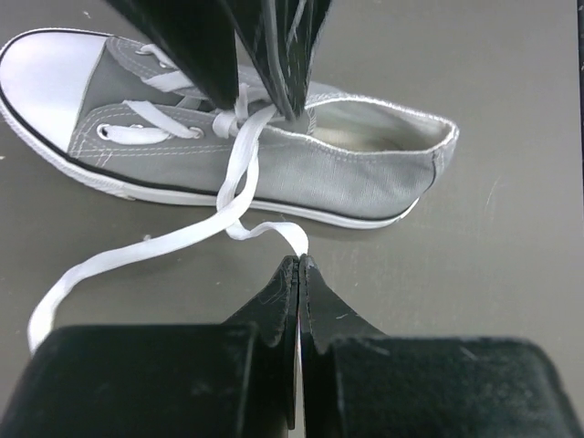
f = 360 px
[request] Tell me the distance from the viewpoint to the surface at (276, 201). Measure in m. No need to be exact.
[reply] Approximately 0.21 meters.
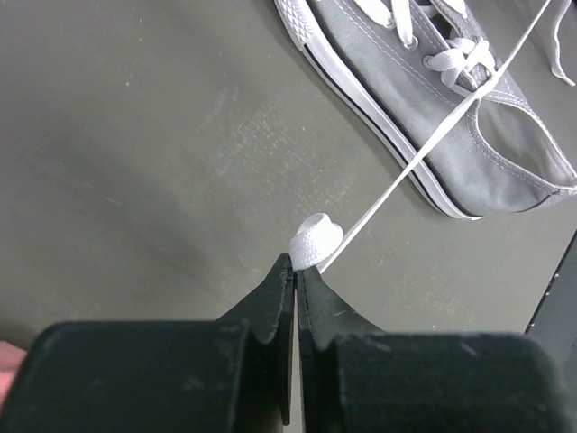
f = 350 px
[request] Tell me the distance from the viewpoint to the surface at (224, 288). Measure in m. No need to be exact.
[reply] Approximately 0.20 meters.
